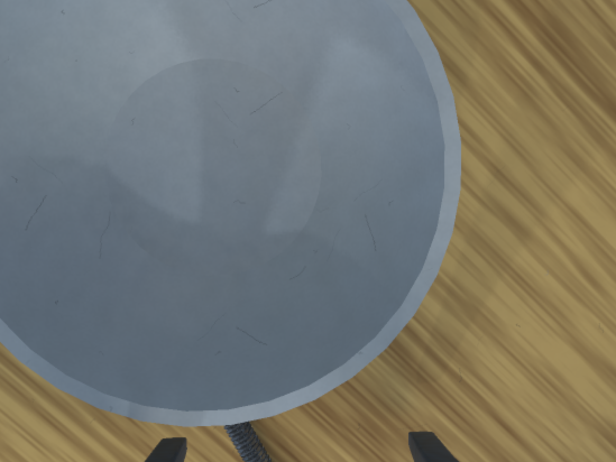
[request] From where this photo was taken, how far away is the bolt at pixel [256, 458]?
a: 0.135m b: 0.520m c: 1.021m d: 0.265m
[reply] a
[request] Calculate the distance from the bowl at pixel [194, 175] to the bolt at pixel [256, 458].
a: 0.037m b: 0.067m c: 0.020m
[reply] b
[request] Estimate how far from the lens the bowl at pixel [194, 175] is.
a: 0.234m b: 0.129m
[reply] b
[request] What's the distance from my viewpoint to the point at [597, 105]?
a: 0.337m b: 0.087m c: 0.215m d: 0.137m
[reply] d
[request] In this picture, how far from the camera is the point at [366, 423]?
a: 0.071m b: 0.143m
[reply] b
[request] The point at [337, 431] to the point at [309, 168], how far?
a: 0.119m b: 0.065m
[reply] b
